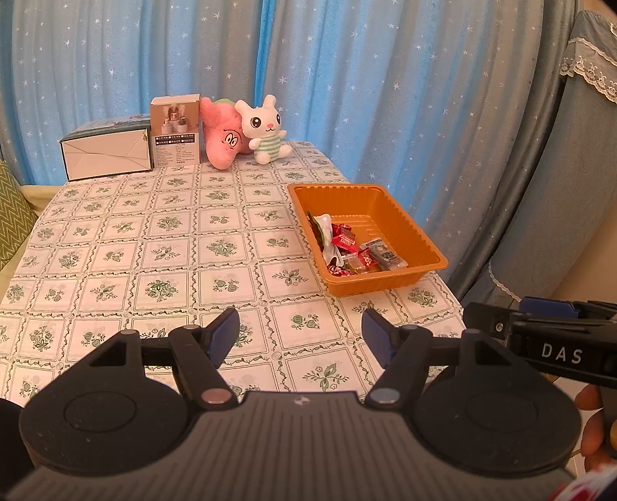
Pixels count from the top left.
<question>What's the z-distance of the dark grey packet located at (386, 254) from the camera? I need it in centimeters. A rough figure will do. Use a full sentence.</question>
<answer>In this image, the depth of the dark grey packet located at (386, 254) is roughly 48 centimeters.</answer>
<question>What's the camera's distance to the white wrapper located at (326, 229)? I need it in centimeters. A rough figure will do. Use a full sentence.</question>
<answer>From where the picture was taken, the white wrapper located at (326, 229) is about 50 centimeters away.</answer>
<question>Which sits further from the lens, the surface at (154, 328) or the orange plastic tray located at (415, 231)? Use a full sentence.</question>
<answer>Of the orange plastic tray located at (415, 231) and the surface at (154, 328), the more remote from the camera is the orange plastic tray located at (415, 231).</answer>
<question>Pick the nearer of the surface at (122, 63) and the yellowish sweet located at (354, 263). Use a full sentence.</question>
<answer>The surface at (122, 63) and the yellowish sweet located at (354, 263) differ in depth, and the closer of them is the yellowish sweet located at (354, 263).</answer>
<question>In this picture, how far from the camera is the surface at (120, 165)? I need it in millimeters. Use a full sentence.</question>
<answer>The range from the camera to the surface at (120, 165) is 641 millimeters.</answer>
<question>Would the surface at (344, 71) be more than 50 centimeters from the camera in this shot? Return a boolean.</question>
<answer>true</answer>
